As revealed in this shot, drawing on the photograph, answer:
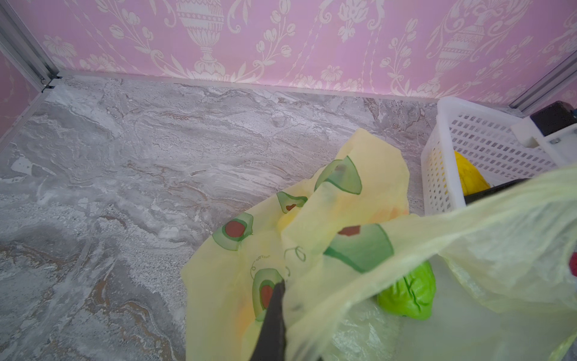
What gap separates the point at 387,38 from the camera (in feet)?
1.40

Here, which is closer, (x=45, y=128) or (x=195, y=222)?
(x=195, y=222)

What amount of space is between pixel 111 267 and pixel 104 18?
0.40m

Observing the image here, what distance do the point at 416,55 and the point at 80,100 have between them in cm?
68.8

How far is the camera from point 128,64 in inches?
16.85

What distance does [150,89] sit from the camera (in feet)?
1.32

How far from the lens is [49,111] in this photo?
0.34m

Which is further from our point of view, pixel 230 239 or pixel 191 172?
pixel 191 172

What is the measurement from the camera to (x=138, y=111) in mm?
370

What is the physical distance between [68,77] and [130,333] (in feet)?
1.48

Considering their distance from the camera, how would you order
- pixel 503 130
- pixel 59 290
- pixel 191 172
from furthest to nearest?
pixel 503 130 > pixel 191 172 > pixel 59 290

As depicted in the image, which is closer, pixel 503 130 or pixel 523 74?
pixel 503 130

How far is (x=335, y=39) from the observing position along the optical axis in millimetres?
422

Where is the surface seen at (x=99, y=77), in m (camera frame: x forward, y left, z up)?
(0.398, 0.368, 0.182)

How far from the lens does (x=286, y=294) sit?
8.2 cm

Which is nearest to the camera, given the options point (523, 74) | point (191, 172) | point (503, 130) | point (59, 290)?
point (59, 290)

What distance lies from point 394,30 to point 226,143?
0.40 metres

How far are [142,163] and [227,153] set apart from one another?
0.421ft

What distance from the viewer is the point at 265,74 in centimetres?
46.9

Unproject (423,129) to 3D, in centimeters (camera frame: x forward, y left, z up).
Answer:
(46.3, -31.4, 10.2)

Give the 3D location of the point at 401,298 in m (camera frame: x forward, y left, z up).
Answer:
(0.222, -0.127, -0.125)

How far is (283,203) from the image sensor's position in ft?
1.00

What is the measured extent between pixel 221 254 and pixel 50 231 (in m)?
0.21
